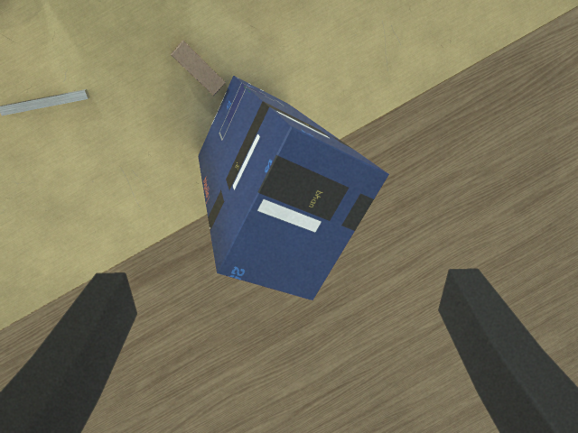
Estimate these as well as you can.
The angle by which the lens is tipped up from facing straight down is 30 degrees.
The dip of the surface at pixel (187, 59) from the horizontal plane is 0 degrees.
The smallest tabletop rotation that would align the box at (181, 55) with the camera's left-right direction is 47 degrees.
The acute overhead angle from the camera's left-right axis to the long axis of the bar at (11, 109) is 9 degrees.
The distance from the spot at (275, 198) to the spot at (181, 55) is 9 inches.
